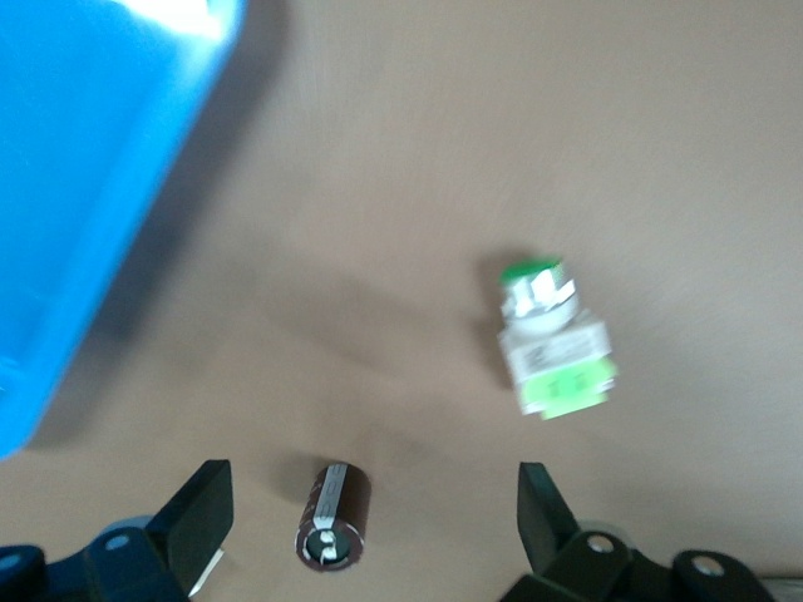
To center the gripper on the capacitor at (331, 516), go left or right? left
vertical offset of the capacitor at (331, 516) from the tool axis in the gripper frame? 0.031 m down
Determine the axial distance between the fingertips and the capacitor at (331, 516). roughly 0.040 m
